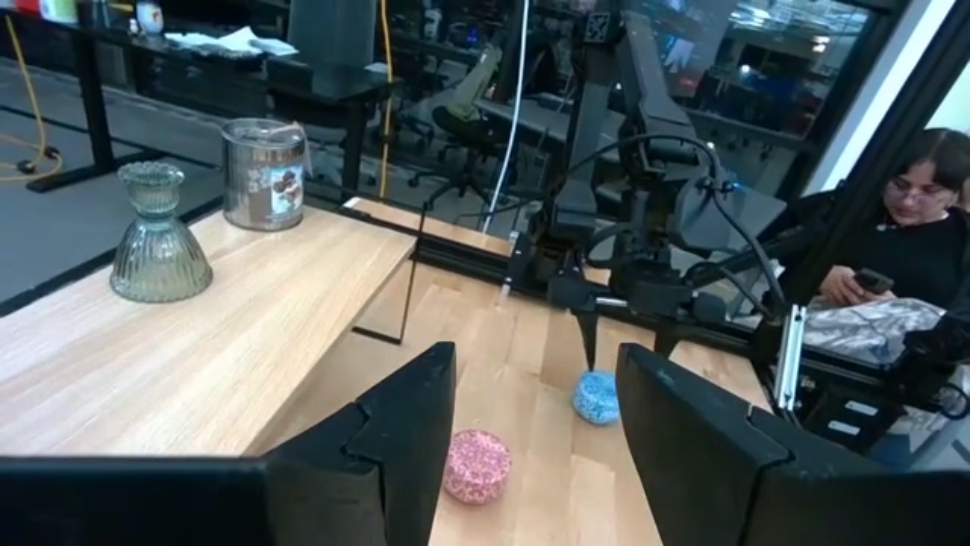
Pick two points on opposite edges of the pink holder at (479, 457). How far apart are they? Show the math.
True size ≈ 6.3 cm
Edge pixels: (470, 502), (485, 432)
Size in the image = √((485 − 470)² + (502 − 432)²) = 72 px
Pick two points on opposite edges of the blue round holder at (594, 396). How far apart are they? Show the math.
True size ≈ 5.9 cm
Edge pixels: (596, 372), (596, 423)
Size in the image = 423 − 372 = 51 px
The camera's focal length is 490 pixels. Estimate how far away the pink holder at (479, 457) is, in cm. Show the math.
Depth = focal length × true size ÷ size in the image = 490 × 6.3 ÷ 72 = 42.9 cm
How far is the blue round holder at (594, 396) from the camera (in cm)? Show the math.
Depth = focal length × true size ÷ size in the image = 490 × 5.9 ÷ 51 = 56.7 cm
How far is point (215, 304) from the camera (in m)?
0.380
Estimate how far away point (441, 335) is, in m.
0.652
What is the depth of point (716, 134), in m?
3.451
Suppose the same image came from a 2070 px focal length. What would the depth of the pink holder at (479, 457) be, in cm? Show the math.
Depth = focal length × true size ÷ size in the image = 2070 × 6.3 ÷ 72 = 181.1 cm
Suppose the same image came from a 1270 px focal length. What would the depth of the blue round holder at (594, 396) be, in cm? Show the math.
Depth = focal length × true size ÷ size in the image = 1270 × 5.9 ÷ 51 = 146.9 cm
